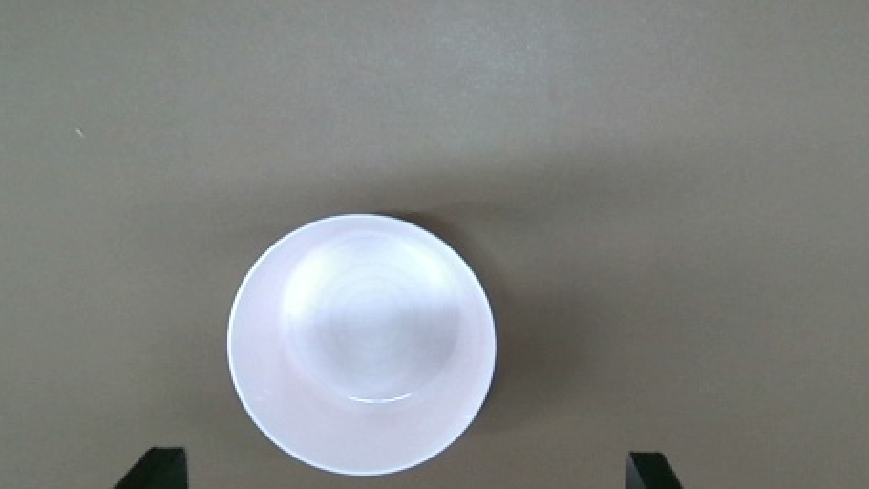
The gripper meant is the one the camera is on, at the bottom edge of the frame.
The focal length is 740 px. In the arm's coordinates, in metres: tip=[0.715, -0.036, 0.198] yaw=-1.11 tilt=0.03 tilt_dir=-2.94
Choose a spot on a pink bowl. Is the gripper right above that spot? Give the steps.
Pink bowl: at (363, 344)
Where the gripper would land: (439, 265)
Offset right in the image ≈ -0.038 m
Offset up in the image ≈ -0.041 m
Image right, in the arm's axes = (cos(yaw), sin(yaw)) = (cos(-1.11), sin(-1.11)) = (0.445, -0.896)
Image up, in the arm's axes = (-sin(yaw), cos(yaw)) = (0.896, 0.445)
Move = offset right × image right + offset up × image up = -0.038 × (0.445, -0.896) + (-0.041) × (0.896, 0.445) = (-0.054, 0.016) m
New position = tip + move = (0.715, -0.036) + (-0.054, 0.016) = (0.661, -0.020) m
Length of the move = √((-0.054)² + 0.016²) = 0.056 m
Lined up (within 0.02 m)? 0.056 ≥ 0.02, so no
